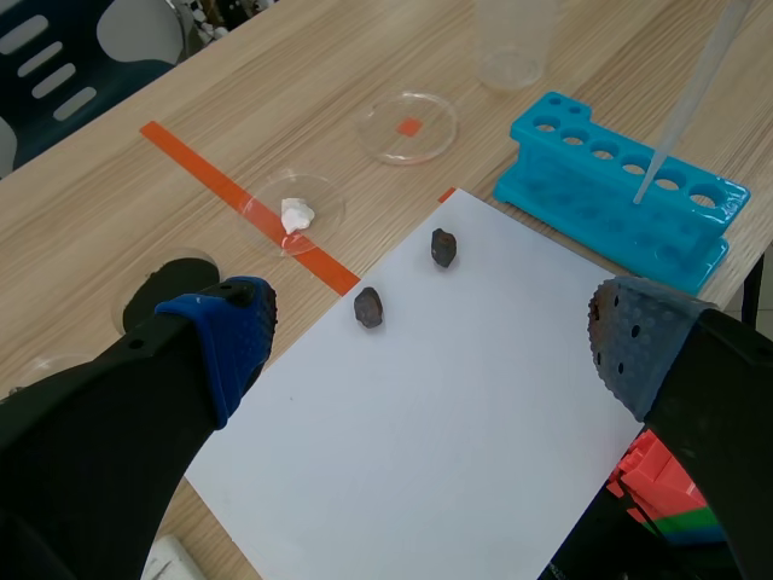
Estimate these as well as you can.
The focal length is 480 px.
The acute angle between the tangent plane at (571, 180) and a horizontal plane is 77°.
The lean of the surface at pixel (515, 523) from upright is 90°.
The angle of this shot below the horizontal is 58°.
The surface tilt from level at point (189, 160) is 0°.
